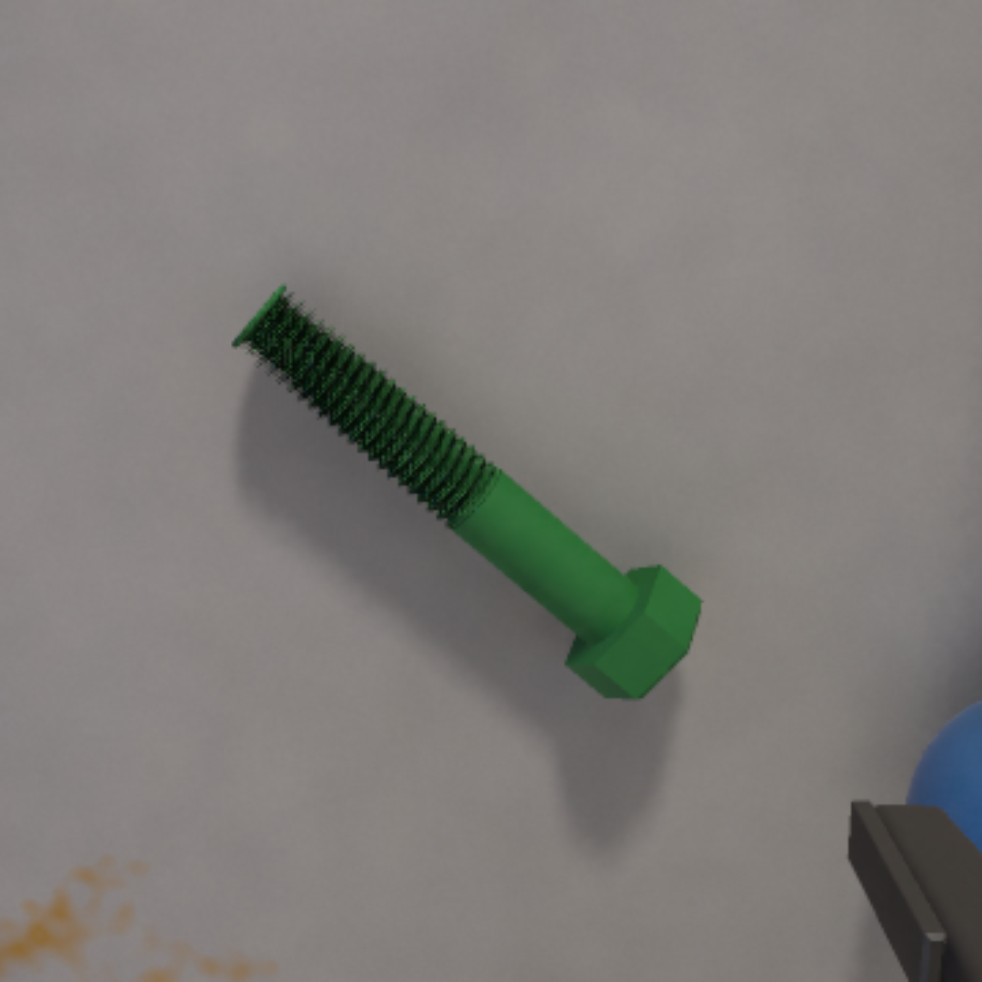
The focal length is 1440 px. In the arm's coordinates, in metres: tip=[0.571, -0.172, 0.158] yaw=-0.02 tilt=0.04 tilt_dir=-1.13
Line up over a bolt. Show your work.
Bolt: pixel (486, 508)
Going straight down, the gripper lands at: (430, 552)
Gap right in the image: about 0.009 m
Gap up in the image: about 0.011 m
Image right, in the arm's axes = (cos(yaw), sin(yaw)) = (cos(-0.02), sin(-0.02)) = (1.000, -0.020)
Image up, in the arm's axes = (-sin(yaw), cos(yaw)) = (0.020, 1.000)
Move = gap right * image right + gap up * image up = 0.009 * (1.000, -0.020) + 0.011 * (0.020, 1.000) = (0.009, 0.011) m
Target = tip + move = (0.571, -0.172) + (0.009, 0.011) = (0.580, -0.161) m
Distance to move = sqrt(0.009^2 + 0.011^2) = 0.014 m
Lined up before moving (within 0.02 m)? 0.014 < 0.02, so yes
